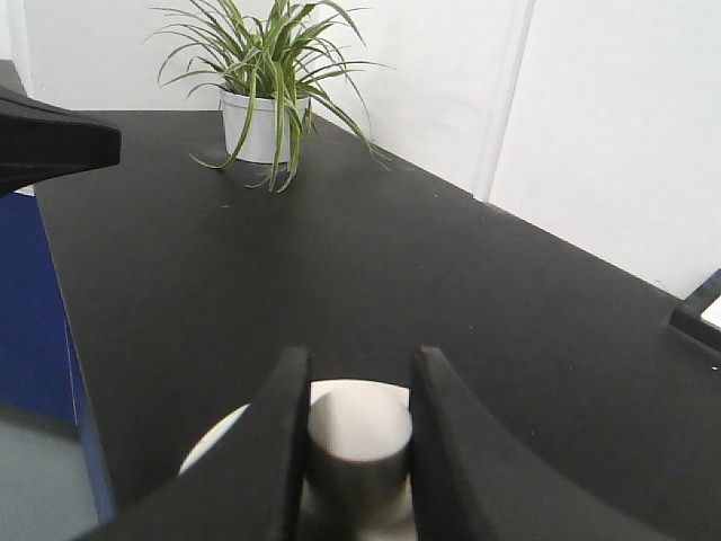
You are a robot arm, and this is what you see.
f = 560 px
Which of these two is further from the camera: pixel (33, 258), pixel (552, 263)?
Answer:
pixel (33, 258)
Guess how far pixel (516, 210) is from the lens.
Answer:
1028 millimeters
What's the z-distance of pixel (228, 109) from the camera?
Answer:
1085 millimeters
Determine whether pixel (300, 33) or pixel (152, 108) is closer to the camera.
Answer:
pixel (300, 33)
